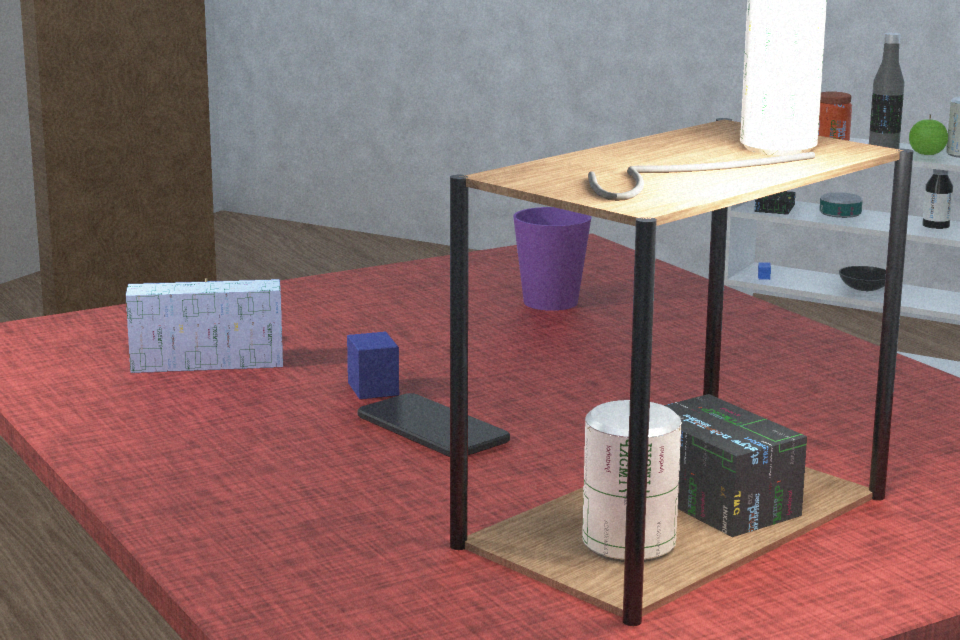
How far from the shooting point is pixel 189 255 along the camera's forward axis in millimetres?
4819

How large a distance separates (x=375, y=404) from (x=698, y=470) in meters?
0.385

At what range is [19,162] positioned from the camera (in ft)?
16.851

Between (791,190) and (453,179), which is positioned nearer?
(453,179)

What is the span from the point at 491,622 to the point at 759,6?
514mm

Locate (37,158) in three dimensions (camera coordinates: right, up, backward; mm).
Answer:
(-1179, 430, -4597)

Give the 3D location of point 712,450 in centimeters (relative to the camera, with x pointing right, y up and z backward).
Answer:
(18.7, -10.5, -138.7)

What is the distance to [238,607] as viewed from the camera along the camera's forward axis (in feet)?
4.196

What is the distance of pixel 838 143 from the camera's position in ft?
4.641

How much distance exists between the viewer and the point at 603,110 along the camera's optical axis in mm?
5187

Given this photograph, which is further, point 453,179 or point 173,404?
point 173,404

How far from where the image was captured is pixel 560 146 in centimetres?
529.2

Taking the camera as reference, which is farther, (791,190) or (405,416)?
(791,190)

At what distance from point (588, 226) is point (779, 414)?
0.400 metres

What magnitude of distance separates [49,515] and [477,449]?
2.181 m

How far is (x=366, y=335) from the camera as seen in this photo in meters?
1.732

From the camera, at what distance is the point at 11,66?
5.048 m
